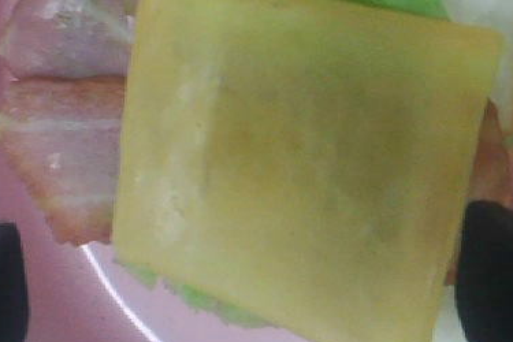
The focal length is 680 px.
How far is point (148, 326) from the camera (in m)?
0.225
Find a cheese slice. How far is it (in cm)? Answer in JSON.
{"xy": [300, 126], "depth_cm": 15.4}
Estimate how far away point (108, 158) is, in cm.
18.2
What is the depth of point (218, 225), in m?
0.168
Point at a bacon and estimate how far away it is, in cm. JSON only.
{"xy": [56, 126], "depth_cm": 18.5}
